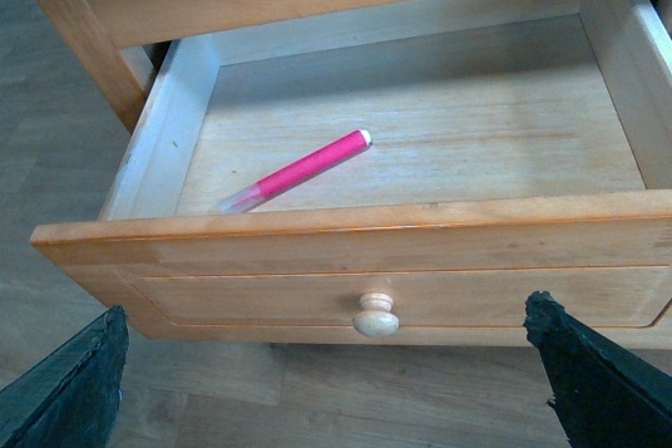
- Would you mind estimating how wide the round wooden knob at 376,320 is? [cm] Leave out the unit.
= 1.9
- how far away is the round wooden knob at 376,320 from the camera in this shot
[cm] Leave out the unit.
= 26.8
